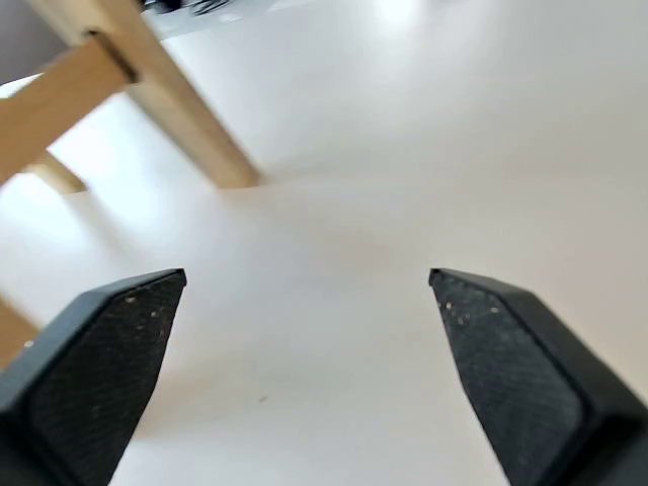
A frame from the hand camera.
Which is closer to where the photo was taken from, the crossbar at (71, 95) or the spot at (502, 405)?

The spot at (502, 405).

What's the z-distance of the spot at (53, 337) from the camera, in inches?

2.3 in.

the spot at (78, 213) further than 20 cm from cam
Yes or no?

Yes.

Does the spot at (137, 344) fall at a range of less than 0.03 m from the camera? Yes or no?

No.

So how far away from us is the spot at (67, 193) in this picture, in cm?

31.1 cm.

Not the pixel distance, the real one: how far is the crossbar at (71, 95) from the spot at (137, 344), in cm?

17.5 cm.

